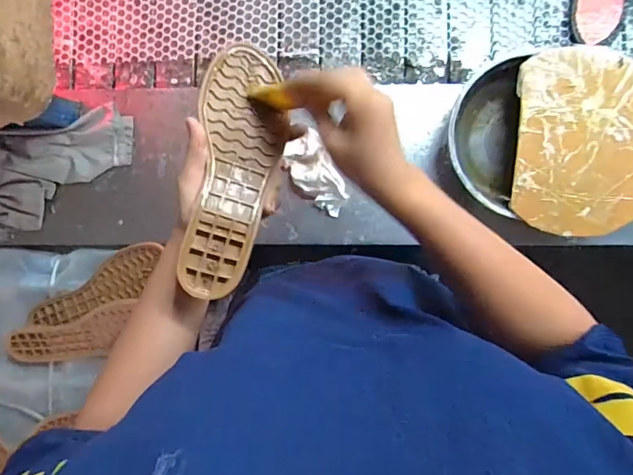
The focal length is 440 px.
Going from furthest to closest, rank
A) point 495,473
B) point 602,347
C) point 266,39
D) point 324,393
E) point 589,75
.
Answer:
point 266,39, point 589,75, point 602,347, point 324,393, point 495,473

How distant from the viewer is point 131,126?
25.44 inches

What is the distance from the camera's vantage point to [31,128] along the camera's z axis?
0.629 metres

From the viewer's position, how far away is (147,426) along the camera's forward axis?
0.250 metres

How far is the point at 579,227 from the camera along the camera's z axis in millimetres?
561

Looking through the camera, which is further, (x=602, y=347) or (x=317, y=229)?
(x=317, y=229)

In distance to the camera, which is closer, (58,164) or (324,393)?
(324,393)

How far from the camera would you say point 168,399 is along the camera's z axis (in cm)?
26.0

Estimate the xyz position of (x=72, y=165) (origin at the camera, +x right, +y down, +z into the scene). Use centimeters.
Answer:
(-36.2, -10.9, 64.2)

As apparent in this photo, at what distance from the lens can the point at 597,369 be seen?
0.333 m

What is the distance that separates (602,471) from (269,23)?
64.5 centimetres

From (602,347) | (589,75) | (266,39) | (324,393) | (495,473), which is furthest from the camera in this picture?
(266,39)

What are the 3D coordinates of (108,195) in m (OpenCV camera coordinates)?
(-0.314, -0.066, 0.658)

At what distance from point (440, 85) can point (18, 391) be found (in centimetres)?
78.9

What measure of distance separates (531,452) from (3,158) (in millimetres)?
736

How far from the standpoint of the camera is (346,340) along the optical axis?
29.2cm

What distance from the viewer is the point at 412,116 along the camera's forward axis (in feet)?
2.098

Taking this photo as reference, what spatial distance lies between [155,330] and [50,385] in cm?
41.2

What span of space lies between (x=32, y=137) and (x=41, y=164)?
0.041 metres

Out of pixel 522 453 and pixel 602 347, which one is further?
pixel 602 347

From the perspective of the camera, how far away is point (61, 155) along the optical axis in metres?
0.642

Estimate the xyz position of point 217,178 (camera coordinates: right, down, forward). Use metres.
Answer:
(-0.089, -0.055, 0.391)

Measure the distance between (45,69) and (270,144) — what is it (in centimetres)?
33.5
